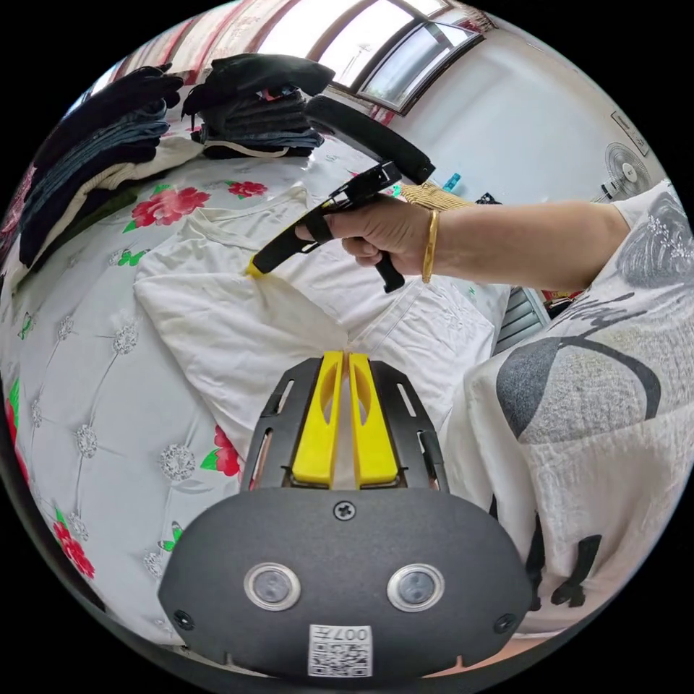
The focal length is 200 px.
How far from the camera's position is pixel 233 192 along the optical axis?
258mm

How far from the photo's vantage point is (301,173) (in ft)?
1.257

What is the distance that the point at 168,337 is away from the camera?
145mm

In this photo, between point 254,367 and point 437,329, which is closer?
point 254,367

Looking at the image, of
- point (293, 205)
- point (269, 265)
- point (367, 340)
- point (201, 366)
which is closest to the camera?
point (201, 366)

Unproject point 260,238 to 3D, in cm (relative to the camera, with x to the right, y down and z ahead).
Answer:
(-12.1, -15.7, 23.7)

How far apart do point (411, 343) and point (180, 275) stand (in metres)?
0.301

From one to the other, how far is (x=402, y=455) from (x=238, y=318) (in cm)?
18.7

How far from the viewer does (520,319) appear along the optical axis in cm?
131.5

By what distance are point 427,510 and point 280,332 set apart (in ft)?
0.616

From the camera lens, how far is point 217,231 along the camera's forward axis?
0.207 meters

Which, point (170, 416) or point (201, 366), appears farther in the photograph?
point (201, 366)

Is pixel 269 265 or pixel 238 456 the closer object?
pixel 238 456

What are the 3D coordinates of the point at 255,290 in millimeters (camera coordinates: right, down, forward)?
(-102, -68, 201)

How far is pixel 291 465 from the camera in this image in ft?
0.205

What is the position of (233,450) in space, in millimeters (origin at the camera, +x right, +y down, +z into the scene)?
(-96, 80, 140)

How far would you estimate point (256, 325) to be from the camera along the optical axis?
188mm

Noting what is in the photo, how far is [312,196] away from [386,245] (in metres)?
0.317

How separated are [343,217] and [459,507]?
0.182 meters

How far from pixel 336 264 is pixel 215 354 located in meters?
0.196

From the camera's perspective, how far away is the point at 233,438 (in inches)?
5.56

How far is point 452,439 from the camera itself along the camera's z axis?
0.232 m

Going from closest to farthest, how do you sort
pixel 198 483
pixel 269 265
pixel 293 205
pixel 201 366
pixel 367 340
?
1. pixel 198 483
2. pixel 201 366
3. pixel 269 265
4. pixel 367 340
5. pixel 293 205
